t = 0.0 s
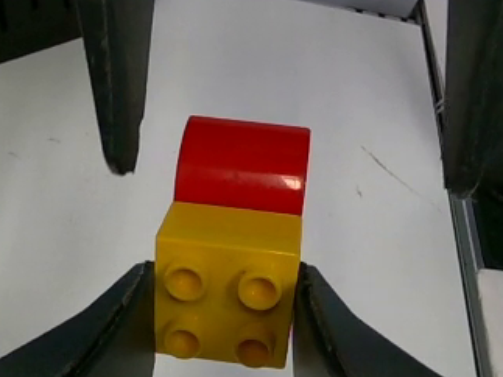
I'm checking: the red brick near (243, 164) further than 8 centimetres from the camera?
yes
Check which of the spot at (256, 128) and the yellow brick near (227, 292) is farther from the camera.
the spot at (256, 128)
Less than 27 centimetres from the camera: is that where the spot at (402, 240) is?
no
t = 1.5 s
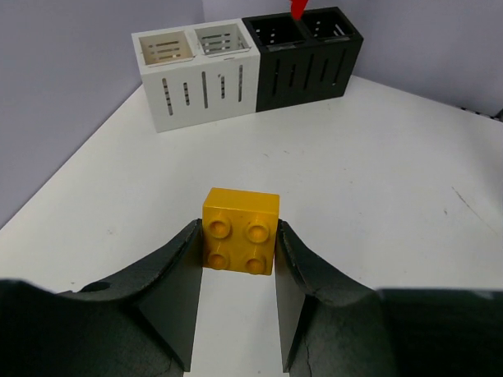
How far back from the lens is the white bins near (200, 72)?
approx. 50.2 centimetres
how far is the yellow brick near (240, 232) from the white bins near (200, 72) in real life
approx. 42.6 centimetres
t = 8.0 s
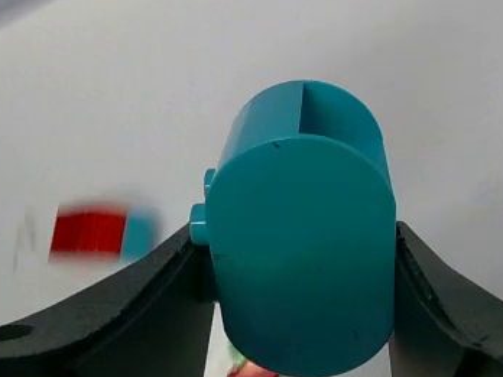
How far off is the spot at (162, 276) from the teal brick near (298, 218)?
approx. 2.8 centimetres
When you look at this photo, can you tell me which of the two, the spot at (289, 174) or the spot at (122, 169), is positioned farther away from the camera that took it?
the spot at (122, 169)
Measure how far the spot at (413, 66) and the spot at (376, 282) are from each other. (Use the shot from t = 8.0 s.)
approx. 31.8 centimetres
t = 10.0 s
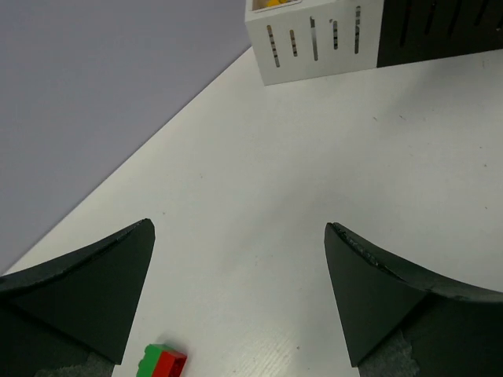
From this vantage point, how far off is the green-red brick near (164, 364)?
approx. 34.3 centimetres
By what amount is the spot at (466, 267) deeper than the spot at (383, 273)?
approx. 25.0 centimetres
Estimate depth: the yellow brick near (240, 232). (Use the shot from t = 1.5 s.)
approx. 13.3 centimetres
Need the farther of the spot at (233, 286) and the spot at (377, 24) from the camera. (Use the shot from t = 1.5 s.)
the spot at (377, 24)
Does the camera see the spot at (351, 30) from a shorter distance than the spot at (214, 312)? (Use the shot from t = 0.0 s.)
no
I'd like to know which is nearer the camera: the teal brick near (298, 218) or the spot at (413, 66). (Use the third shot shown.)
the teal brick near (298, 218)
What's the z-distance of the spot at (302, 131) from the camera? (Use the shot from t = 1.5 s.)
approx. 59.7 centimetres
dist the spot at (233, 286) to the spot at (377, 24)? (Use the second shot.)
approx. 57.6 centimetres
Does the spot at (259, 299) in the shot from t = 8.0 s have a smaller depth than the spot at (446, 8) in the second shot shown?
yes
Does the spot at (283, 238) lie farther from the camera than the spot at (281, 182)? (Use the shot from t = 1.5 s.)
no
